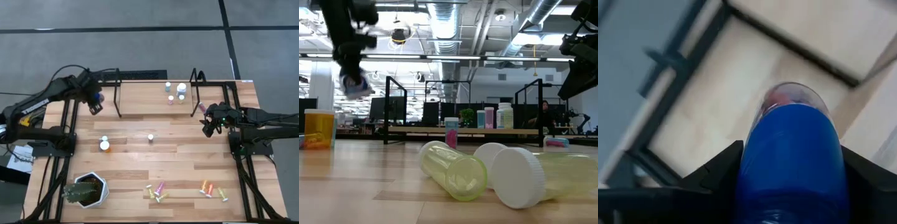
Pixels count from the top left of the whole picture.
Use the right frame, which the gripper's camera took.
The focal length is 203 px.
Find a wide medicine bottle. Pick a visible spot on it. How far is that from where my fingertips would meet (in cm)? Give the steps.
Where the fingertips would meet: at (779, 149), depth ~ 11.0 cm
Wide medicine bottle: at (791, 155), depth ~ 7.1 cm
Ahead = object depth - fingertip depth = 7.1 - 11.0 = -3.9 cm
Right of the fingertips ~ 0.1 cm
Down from the fingertips ~ -0.5 cm
Straight-line distance = sqrt(ahead**2 + right**2 + down**2) = sqrt((-3.9)**2 + 0.1**2 + (-0.5)**2) = 3.9 cm
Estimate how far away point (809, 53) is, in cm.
24.0
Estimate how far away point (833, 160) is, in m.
0.072
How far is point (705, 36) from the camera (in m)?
0.303
